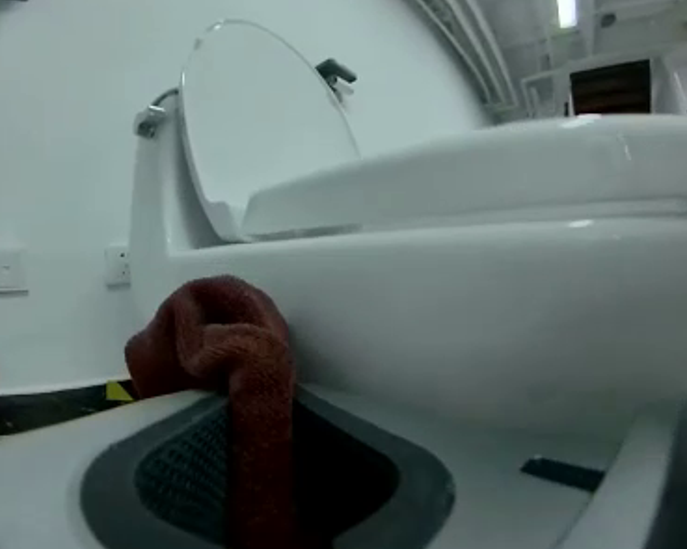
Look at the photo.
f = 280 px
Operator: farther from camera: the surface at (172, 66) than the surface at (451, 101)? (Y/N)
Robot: N
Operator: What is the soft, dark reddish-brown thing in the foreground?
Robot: It is a cloth that looks like a towel.
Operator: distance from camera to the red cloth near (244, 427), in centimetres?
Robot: 8.4 cm
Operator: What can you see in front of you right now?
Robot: I see a white toilet against a pale wall, with a dark red cloth in front of it near a grey and black part in the foreground.
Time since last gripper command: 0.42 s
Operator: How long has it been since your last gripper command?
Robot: 0.42 seconds
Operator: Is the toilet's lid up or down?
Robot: The lid is up.
